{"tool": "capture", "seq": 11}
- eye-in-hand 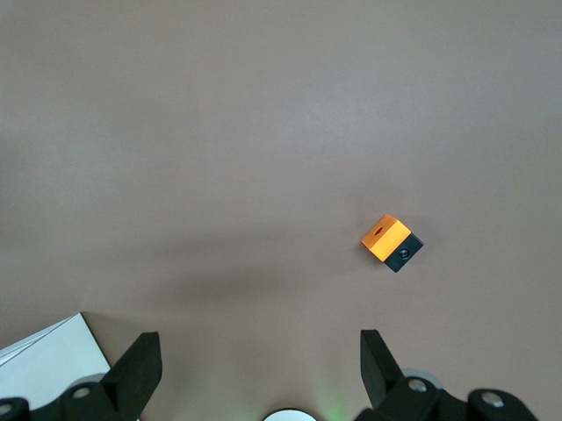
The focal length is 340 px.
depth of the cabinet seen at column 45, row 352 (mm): 569
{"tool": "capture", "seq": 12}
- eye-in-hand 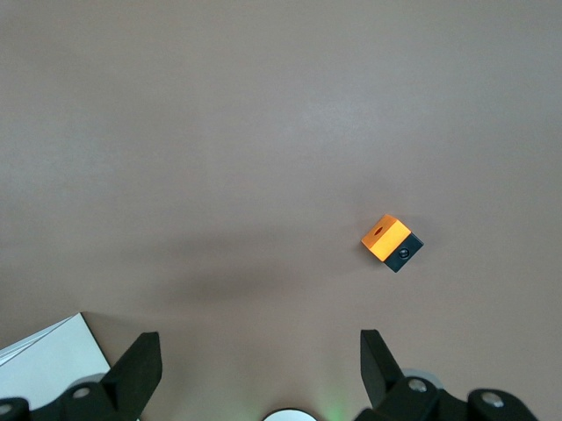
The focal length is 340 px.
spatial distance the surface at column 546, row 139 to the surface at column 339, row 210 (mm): 405
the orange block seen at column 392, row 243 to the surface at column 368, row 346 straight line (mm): 465
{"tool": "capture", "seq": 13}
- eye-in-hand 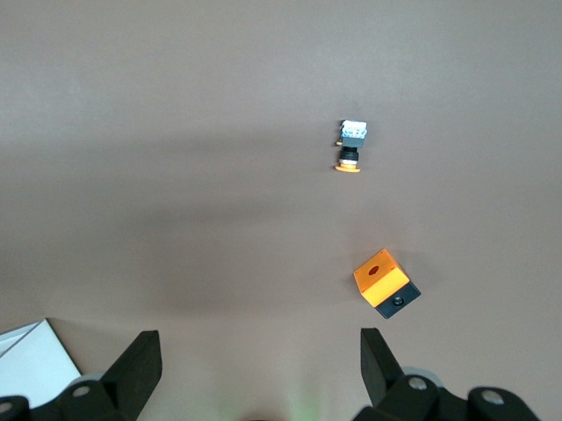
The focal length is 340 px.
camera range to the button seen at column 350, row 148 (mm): 526
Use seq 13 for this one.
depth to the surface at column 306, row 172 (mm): 555
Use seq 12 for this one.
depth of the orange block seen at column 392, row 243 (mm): 582
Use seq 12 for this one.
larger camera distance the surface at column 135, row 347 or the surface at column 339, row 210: surface at column 339, row 210
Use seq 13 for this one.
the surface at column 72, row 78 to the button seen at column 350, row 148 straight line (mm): 443
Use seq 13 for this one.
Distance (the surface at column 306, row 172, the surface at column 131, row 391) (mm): 462
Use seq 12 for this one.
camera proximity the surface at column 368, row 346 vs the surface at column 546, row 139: surface at column 368, row 346
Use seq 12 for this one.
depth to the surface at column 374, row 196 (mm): 649
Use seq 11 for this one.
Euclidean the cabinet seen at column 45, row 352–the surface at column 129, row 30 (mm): 585
